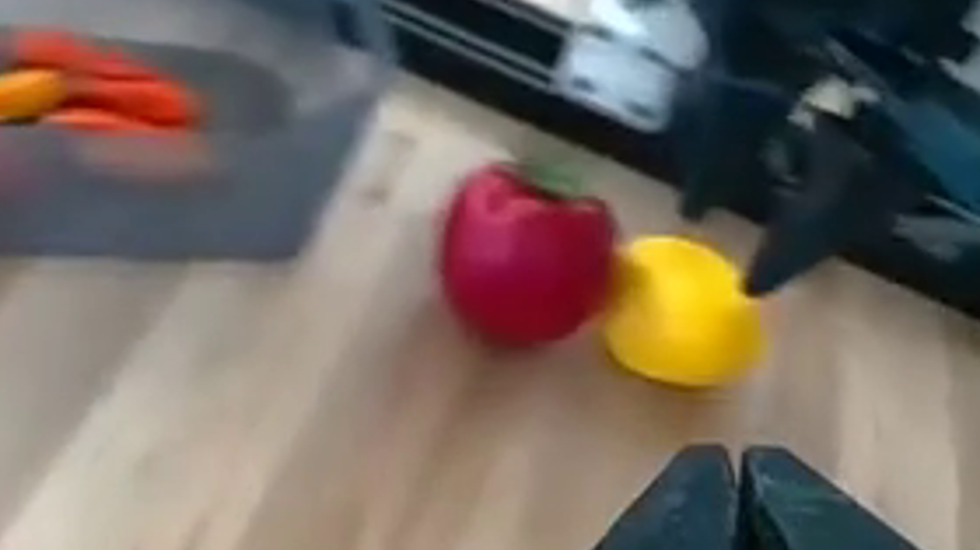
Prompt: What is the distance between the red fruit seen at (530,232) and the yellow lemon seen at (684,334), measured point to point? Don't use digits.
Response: seven centimetres

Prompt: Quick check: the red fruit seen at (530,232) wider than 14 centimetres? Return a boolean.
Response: false

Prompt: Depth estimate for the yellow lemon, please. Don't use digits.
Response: forty-three centimetres

